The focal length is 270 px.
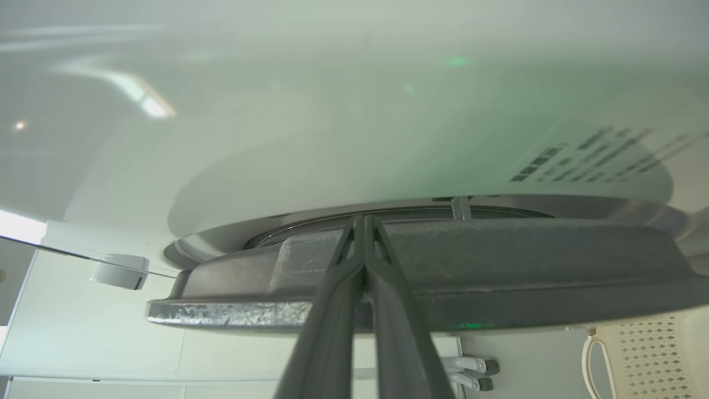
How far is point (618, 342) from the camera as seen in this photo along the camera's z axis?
1.283 feet

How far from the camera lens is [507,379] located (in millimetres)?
730

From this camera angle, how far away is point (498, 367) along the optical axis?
767mm

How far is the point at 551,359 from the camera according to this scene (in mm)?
583
